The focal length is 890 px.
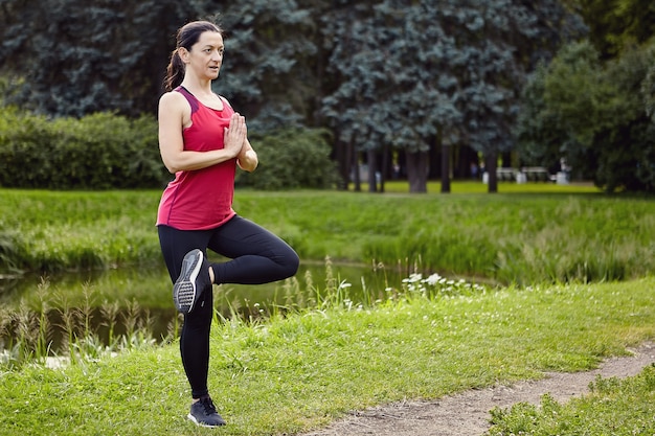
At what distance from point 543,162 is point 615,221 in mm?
8569

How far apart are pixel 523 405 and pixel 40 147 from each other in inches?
839

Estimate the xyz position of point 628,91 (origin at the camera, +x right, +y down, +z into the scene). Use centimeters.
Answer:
(769, -323, 2284)

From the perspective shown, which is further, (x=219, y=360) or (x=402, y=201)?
(x=402, y=201)

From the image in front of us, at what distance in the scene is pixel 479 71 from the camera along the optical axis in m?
28.4

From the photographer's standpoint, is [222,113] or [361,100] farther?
[361,100]

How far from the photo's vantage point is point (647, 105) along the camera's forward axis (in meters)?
21.0

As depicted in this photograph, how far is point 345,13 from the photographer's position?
3031cm

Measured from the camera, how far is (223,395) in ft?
20.1

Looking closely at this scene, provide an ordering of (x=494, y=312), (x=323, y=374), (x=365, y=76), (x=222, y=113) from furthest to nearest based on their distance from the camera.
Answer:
(x=365, y=76) > (x=494, y=312) > (x=323, y=374) > (x=222, y=113)

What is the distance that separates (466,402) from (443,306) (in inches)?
122

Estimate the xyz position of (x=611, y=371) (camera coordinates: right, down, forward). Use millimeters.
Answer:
(2269, 1228, 7141)

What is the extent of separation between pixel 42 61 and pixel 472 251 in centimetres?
1863

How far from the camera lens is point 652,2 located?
83.7ft

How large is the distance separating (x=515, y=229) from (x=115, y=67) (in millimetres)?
15962

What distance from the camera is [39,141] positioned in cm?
2469

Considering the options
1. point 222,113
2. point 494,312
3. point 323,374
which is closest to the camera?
point 222,113

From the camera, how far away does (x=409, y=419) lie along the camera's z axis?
18.8 feet

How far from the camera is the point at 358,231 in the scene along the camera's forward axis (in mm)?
21672

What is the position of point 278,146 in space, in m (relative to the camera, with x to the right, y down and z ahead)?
(-1.55, -2.26, 28.41)

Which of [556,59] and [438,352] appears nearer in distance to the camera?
[438,352]

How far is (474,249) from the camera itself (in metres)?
16.9

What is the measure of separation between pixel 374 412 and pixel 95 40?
2524 cm
